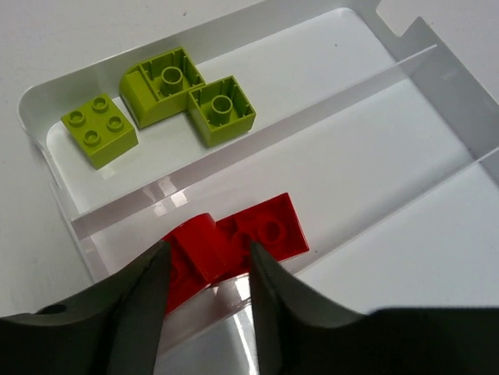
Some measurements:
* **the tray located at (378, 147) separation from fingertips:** 15.8 centimetres
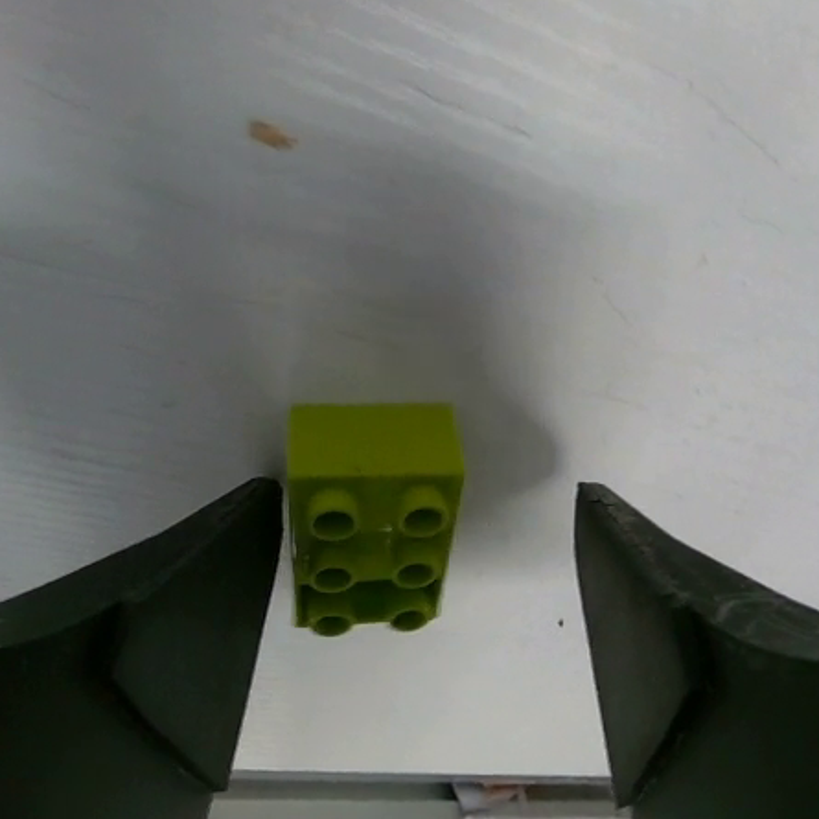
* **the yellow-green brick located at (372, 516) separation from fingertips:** 2.0 centimetres
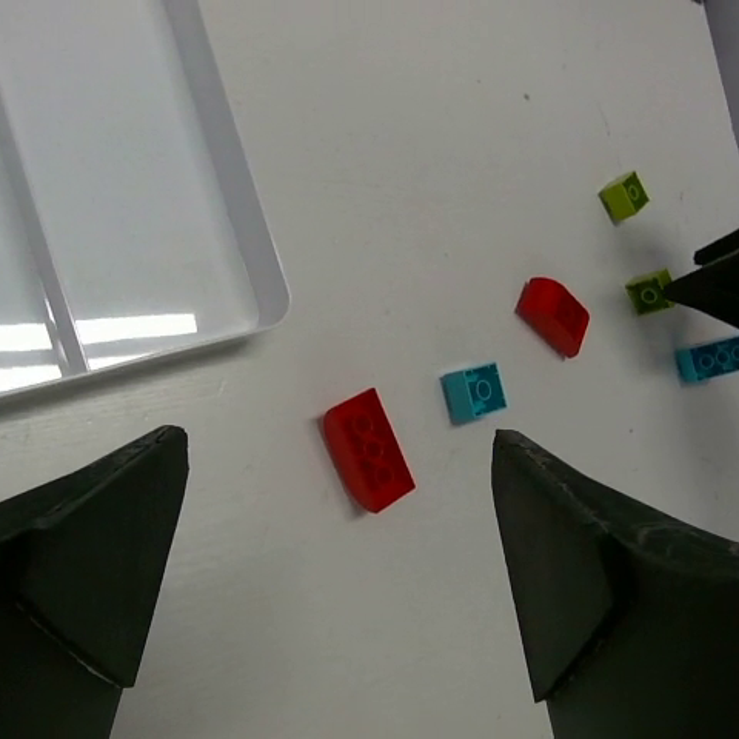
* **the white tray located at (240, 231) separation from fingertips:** 21.3 centimetres
